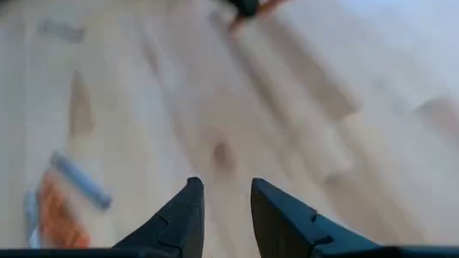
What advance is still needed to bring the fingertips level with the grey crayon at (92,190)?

Approximately 5.6in.

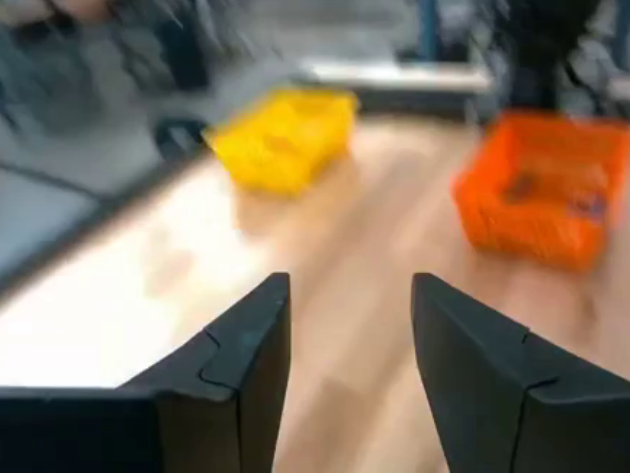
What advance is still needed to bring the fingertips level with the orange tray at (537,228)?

Approximately 8.6in.

